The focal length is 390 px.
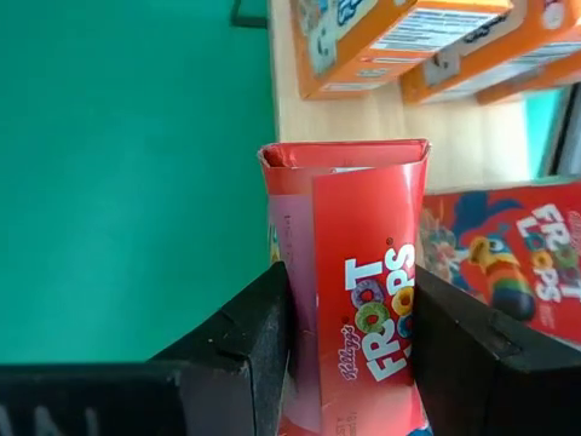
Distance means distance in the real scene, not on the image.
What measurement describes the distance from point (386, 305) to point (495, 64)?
162 mm

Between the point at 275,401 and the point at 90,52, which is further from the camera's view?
the point at 90,52

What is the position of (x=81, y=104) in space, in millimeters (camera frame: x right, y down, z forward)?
(-174, -95, 339)

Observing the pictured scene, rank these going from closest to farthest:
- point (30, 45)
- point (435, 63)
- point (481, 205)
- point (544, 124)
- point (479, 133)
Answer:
1. point (481, 205)
2. point (435, 63)
3. point (479, 133)
4. point (30, 45)
5. point (544, 124)

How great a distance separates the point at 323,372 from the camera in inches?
3.26

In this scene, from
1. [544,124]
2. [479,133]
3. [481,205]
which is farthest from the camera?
[544,124]

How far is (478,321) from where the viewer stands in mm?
69

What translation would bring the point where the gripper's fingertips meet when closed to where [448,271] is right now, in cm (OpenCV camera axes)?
(8.0, 1.5, 13.0)

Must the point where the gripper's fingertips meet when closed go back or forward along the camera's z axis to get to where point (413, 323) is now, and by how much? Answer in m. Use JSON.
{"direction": "back", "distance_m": 0.019}

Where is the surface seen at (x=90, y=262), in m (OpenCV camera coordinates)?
(-0.166, 0.037, 0.339)

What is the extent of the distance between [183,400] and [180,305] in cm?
33.9

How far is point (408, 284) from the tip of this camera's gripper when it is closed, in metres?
0.025

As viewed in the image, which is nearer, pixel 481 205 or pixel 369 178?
pixel 369 178

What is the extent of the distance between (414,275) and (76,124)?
1.104 feet

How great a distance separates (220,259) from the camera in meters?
0.369

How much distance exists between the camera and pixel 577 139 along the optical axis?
0.498 meters

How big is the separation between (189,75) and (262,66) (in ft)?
0.228

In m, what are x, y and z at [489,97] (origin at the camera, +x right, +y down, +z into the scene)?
(0.140, -0.085, 0.267)

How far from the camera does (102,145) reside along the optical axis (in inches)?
13.50

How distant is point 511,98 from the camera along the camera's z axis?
10.43 inches

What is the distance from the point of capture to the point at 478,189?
0.679 ft

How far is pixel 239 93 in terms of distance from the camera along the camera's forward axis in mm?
377

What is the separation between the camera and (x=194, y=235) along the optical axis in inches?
14.30

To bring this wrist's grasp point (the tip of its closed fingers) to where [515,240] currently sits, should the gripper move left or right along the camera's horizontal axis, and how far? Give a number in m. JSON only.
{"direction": "right", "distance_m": 0.093}

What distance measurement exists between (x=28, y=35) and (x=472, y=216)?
1.191 ft

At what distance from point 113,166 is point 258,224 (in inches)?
5.31
